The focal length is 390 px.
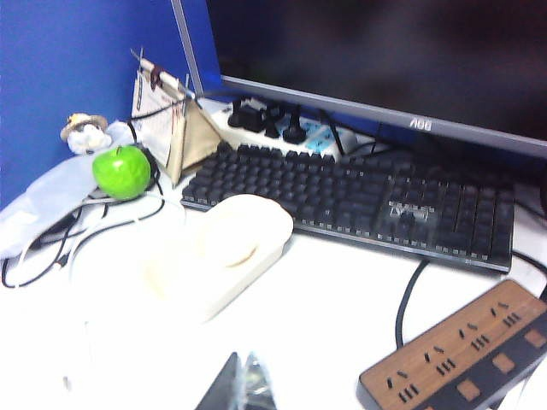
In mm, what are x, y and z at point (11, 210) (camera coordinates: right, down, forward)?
(-390, 10, 569)

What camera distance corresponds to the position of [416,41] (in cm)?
38.6

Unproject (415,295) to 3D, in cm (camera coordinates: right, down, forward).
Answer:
(15.0, 10.0, 42.7)

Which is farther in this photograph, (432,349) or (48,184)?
(48,184)

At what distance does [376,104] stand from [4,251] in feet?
1.65

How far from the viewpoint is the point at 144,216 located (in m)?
0.58

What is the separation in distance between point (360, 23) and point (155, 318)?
0.39m

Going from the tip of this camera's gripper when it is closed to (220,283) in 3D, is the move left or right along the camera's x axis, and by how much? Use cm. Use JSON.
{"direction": "left", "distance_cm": 6.0}

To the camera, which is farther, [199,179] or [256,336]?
[199,179]

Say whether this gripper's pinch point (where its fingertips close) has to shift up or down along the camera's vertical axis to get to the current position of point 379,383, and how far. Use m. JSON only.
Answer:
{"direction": "down", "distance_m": 0.111}

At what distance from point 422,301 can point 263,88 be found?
345mm

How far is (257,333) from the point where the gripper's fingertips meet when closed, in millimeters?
333

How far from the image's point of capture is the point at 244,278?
1.416 ft

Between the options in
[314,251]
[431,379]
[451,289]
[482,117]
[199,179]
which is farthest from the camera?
[199,179]

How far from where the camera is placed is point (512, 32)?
1.096 feet

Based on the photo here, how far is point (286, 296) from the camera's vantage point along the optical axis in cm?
44.4

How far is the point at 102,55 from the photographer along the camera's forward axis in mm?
671

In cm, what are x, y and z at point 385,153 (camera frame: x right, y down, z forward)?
(16.9, -7.9, 61.2)

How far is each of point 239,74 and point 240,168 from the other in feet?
0.44

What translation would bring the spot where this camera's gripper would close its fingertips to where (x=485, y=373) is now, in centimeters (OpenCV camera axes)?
(18.0, 10.3, 22.6)

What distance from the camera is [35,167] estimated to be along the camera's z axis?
0.64 m

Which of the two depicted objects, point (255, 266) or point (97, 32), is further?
point (97, 32)

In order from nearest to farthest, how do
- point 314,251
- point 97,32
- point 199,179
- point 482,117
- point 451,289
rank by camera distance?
point 482,117 < point 451,289 < point 314,251 < point 199,179 < point 97,32

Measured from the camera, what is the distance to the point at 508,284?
387mm

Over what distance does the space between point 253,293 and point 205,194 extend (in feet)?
0.57

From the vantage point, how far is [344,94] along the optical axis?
47.4 cm

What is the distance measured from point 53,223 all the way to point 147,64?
29.7 centimetres
